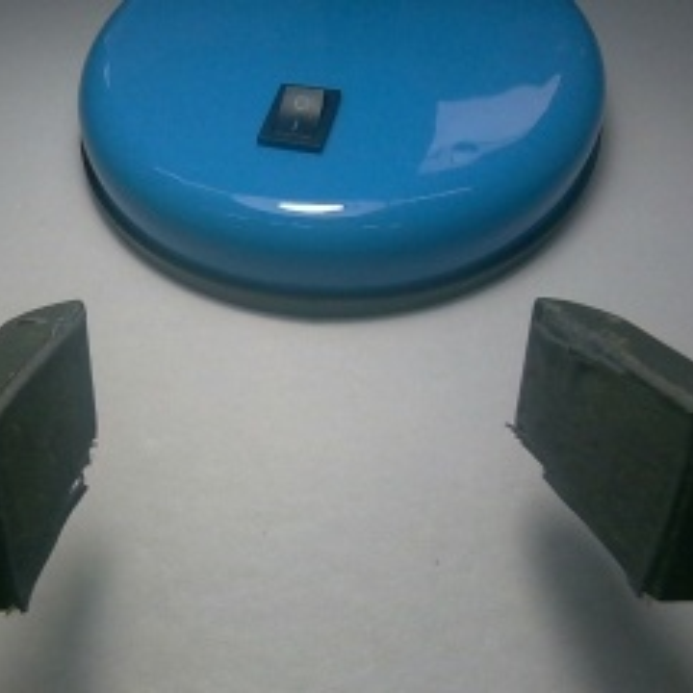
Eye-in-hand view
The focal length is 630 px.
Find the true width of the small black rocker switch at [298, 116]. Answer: 1.4 centimeters
